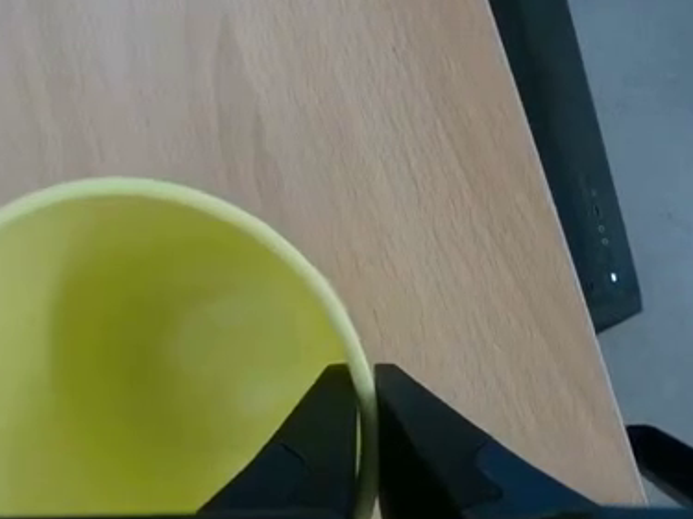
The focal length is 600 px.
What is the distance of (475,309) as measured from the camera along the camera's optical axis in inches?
7.28

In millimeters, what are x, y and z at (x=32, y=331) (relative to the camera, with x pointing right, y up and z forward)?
(-63, -14, 115)

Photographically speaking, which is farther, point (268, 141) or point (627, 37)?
point (627, 37)

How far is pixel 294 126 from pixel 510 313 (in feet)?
0.287

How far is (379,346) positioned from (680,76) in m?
1.147

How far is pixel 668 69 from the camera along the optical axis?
110.9 cm

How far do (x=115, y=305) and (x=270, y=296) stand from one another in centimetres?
3.5

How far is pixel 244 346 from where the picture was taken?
0.146 metres

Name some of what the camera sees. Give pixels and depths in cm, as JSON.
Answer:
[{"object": "yellow mug", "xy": [108, 372], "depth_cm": 13.7}]

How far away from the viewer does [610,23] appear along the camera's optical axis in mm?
1113

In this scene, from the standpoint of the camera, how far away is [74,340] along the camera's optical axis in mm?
127

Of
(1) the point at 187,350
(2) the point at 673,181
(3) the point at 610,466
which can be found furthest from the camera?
(2) the point at 673,181

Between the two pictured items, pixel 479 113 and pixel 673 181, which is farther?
pixel 673 181

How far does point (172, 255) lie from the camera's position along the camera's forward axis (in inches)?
4.86

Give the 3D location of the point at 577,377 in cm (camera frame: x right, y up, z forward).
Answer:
(7.0, -3.6, 18.5)

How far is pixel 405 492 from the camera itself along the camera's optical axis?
7.6 centimetres

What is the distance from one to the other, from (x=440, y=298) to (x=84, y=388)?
105mm

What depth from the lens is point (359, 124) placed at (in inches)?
7.32
